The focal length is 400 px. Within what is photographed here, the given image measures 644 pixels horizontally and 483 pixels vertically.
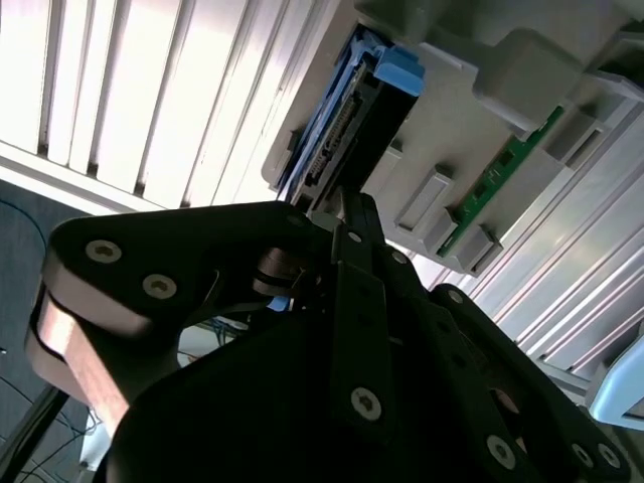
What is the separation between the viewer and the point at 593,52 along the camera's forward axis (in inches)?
10.32

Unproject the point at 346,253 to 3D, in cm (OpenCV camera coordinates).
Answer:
(0.7, 0.4, 11.3)

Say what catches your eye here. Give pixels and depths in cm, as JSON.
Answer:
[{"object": "disk", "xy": [347, 132], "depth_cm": 14.9}]

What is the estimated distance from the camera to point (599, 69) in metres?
0.262

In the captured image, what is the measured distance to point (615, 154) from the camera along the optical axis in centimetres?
30.5

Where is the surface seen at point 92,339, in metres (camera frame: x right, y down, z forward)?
(-0.043, 0.019, 0.074)

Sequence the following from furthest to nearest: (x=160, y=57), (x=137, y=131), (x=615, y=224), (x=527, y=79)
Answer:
(x=615, y=224)
(x=137, y=131)
(x=160, y=57)
(x=527, y=79)

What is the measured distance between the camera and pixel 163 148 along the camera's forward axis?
12.45 inches

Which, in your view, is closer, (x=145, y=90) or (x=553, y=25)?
(x=553, y=25)

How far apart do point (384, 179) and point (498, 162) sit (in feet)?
0.277

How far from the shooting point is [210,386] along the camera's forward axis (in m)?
0.065

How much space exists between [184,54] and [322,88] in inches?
3.93

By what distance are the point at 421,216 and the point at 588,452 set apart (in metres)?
0.250

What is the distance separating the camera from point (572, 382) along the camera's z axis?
442mm

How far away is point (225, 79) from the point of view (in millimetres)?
287

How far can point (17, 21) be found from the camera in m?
0.270

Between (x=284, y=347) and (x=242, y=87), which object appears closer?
(x=284, y=347)
